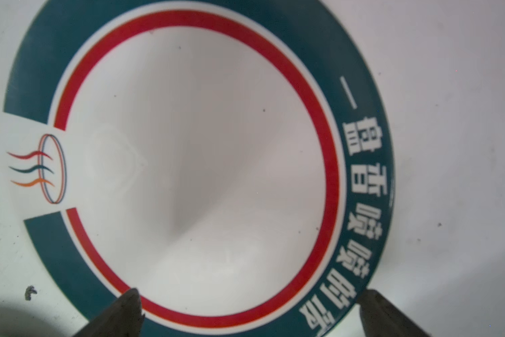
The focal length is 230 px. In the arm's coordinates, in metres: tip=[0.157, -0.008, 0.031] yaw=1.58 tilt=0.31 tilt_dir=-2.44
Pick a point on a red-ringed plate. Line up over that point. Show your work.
Red-ringed plate: pixel (201, 167)
Going straight down, the gripper lands at: (255, 263)
Error right in the image ~ -0.028 m
Error up in the image ~ 0.046 m
Image right, in the arm's axes = (cos(yaw), sin(yaw)) = (cos(1.58), sin(1.58)) = (-0.009, 1.000)
Image up, in the arm's axes = (-sin(yaw), cos(yaw)) = (-1.000, -0.009)
Move = error right * image right + error up * image up = -0.028 * (-0.009, 1.000) + 0.046 * (-1.000, -0.009) = (-0.046, -0.028) m
Target = tip + move = (0.157, -0.008) + (-0.046, -0.028) = (0.111, -0.036) m
Distance to move = sqrt((-0.046)**2 + (-0.028)**2) = 0.054 m
Lined up before the move (within 0.02 m)? 0.054 >= 0.02, so no
